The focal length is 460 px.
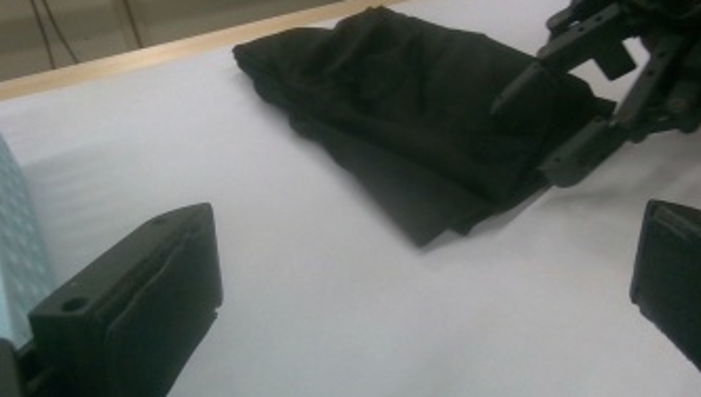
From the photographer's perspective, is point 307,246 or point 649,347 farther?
point 307,246

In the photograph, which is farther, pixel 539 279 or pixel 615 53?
pixel 615 53

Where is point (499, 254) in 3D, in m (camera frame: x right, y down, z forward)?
(0.073, 0.027, 0.218)

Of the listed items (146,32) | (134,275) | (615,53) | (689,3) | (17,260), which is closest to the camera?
(134,275)

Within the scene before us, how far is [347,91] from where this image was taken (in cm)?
30.5

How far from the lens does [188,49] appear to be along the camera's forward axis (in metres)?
0.479

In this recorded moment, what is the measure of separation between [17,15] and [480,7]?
4.005 ft

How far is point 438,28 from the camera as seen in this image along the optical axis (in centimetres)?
37.2

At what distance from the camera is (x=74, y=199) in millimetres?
263

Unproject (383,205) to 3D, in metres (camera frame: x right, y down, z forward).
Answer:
(0.018, 0.004, 0.249)

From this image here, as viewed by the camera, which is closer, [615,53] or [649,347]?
[649,347]

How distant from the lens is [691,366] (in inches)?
6.68

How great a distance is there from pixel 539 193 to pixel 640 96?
7.0 centimetres

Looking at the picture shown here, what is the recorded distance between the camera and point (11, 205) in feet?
0.643

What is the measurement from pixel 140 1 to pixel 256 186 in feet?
4.441

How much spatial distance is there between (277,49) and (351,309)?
228mm

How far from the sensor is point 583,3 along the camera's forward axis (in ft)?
0.811

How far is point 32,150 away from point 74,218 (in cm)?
8.6

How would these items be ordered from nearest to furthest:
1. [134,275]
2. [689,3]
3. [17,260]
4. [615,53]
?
1. [134,275]
2. [17,260]
3. [689,3]
4. [615,53]

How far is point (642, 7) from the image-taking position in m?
0.217

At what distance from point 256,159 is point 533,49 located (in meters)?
0.277

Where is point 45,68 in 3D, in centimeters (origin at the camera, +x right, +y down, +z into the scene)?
(-81.8, -35.1, 127.9)

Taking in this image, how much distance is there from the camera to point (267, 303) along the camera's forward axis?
20.3cm
